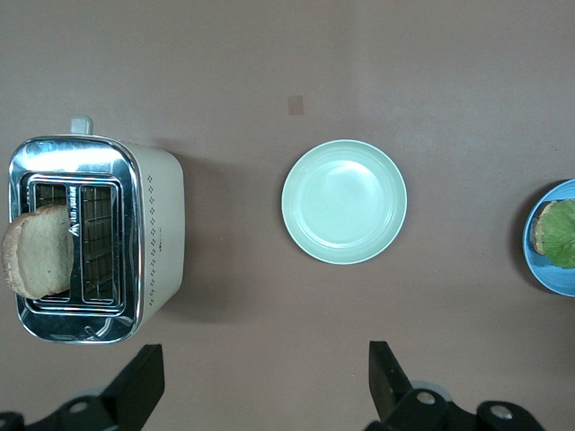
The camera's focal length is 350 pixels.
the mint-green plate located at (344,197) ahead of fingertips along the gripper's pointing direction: 41 centimeters.
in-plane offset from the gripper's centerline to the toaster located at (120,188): Left 18 centimeters, then up 8 centimeters.
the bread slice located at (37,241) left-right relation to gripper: Left.
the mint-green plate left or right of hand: Right.
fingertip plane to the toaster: 24 centimeters.
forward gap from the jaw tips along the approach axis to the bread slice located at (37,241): 22 centimeters.
